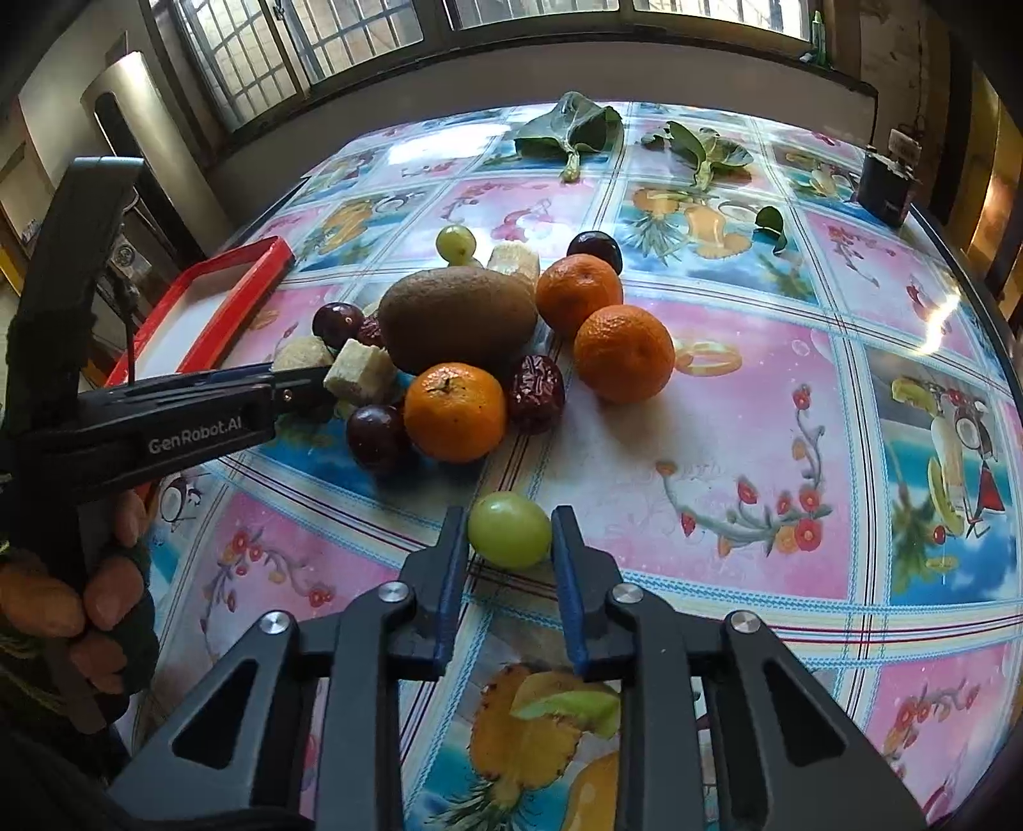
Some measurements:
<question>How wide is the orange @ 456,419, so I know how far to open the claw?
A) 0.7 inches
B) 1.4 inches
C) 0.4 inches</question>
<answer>B</answer>
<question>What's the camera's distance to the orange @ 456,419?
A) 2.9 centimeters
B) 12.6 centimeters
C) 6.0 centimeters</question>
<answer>B</answer>
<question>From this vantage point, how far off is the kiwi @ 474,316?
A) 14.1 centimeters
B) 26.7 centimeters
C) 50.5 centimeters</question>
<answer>A</answer>
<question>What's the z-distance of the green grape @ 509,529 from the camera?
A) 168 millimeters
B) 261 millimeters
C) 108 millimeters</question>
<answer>C</answer>
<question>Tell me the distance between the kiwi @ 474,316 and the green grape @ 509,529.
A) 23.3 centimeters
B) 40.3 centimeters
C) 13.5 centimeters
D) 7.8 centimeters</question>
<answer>D</answer>
